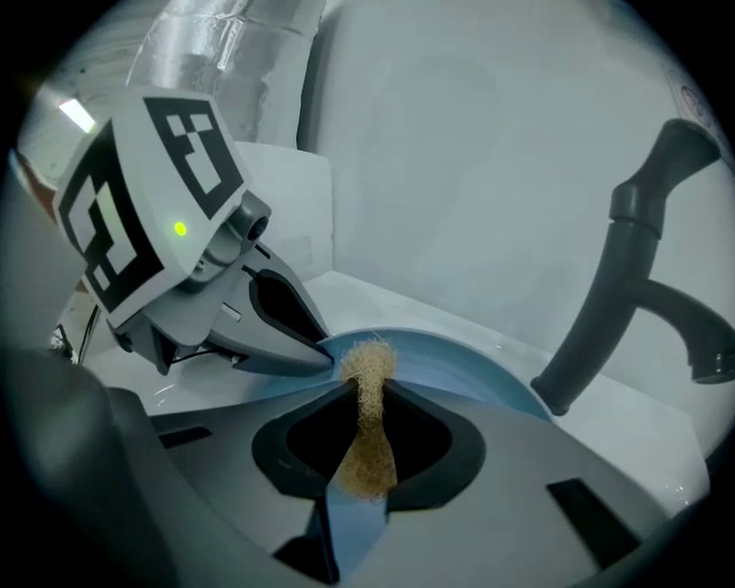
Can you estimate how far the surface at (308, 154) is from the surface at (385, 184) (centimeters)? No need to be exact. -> 16 cm
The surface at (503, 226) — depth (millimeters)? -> 172 mm
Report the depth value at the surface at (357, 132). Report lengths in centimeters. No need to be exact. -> 25 cm
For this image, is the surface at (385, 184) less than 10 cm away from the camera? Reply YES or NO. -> NO
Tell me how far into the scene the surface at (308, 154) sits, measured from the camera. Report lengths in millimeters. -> 255 mm
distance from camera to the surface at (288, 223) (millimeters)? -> 270 mm
